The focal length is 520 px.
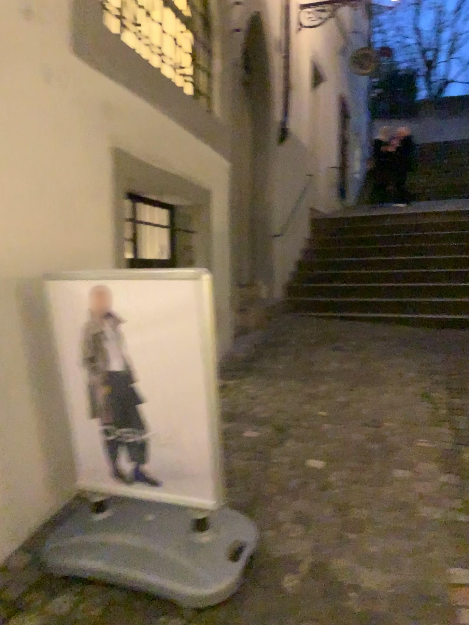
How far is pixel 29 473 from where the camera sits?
2.13 metres

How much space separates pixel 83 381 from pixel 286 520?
104cm

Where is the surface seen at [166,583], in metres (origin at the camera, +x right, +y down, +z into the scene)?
(-0.23, 0.94, 1.78)

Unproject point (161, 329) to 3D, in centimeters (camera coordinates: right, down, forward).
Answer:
(-25, 8, 184)

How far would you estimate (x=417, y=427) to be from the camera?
3139 mm

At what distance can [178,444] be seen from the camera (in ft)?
6.34

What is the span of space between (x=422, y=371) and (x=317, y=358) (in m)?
0.87

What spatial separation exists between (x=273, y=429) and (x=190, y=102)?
7.90 ft

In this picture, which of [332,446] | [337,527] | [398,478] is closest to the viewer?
[337,527]

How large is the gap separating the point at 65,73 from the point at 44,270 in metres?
0.90

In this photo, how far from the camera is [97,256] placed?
2.64 metres

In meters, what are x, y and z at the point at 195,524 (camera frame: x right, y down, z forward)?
(-0.14, 0.82, 1.95)

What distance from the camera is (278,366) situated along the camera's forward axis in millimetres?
4406

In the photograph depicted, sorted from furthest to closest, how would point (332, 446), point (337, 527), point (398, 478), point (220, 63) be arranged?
1. point (220, 63)
2. point (332, 446)
3. point (398, 478)
4. point (337, 527)

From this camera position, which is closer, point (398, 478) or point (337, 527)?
point (337, 527)

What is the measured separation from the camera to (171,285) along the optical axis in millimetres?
1793

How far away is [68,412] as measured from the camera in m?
2.35

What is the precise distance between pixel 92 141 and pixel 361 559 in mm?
2193

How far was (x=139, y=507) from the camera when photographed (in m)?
2.05

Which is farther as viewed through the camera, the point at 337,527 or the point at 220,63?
the point at 220,63

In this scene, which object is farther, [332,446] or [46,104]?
[332,446]

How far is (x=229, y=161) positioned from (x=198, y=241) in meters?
0.97

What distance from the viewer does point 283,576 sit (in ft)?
6.20
